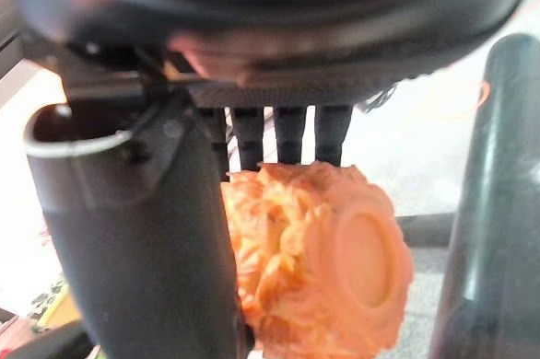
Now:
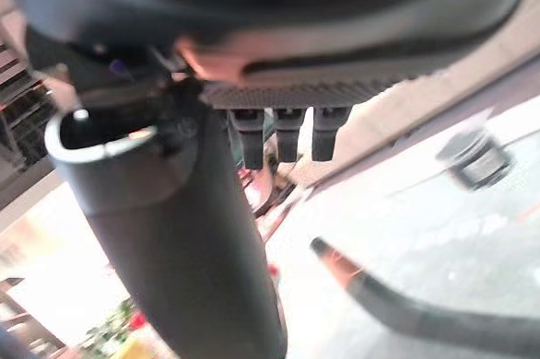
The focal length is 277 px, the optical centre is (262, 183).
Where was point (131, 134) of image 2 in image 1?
moved
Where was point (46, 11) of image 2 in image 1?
on the gripper
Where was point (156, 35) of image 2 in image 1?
on the gripper
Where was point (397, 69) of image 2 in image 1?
on the gripper
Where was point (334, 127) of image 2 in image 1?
on the gripper
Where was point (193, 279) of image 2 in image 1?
on the gripper
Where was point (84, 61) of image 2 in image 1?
on the gripper
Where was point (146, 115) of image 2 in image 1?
on the gripper
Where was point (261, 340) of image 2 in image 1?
on the gripper
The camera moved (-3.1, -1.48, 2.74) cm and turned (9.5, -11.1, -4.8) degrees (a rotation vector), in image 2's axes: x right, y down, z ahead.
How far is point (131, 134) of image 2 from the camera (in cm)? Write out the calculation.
Same point in image 1: it moved, so can't triangulate
Depth ≈ 5.0 cm
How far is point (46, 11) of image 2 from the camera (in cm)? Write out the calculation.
Same point in image 1: it moves with the camera, so can't triangulate
Depth ≈ 4.1 cm
